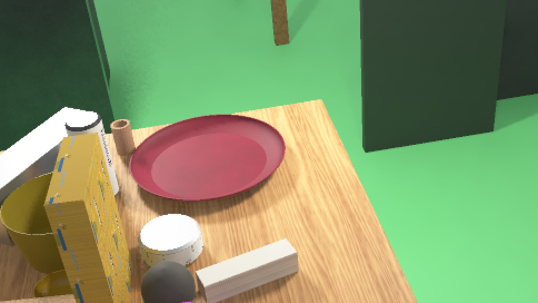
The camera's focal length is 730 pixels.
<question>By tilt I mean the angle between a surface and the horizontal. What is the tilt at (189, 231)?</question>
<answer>1°</answer>
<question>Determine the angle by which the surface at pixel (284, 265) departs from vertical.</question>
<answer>0°</answer>
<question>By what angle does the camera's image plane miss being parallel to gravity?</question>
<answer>32°</answer>
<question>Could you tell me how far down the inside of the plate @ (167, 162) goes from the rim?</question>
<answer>1.9 cm</answer>
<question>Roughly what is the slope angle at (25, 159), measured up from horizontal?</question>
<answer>1°</answer>
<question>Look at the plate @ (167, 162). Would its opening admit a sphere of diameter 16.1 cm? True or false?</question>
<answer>true</answer>
